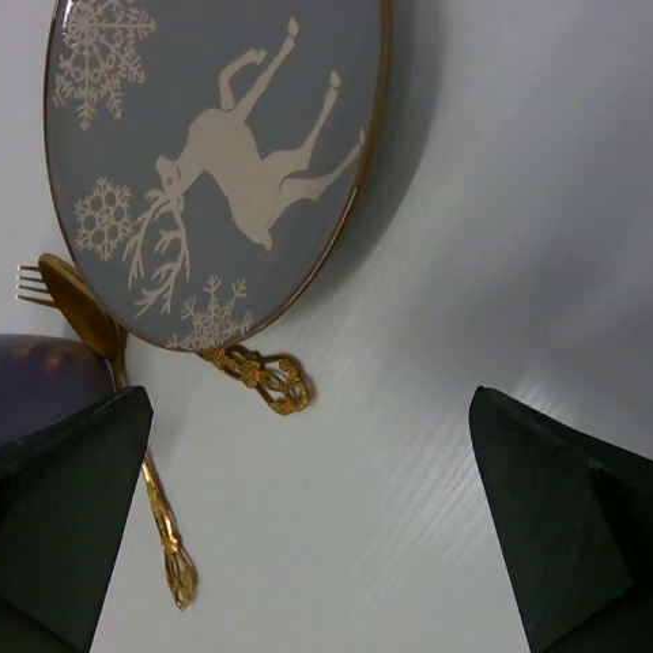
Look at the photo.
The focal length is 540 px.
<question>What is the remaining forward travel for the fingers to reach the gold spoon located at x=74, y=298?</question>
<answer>11.3 centimetres</answer>
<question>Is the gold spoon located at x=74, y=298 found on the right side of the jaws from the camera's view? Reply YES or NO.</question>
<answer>NO</answer>
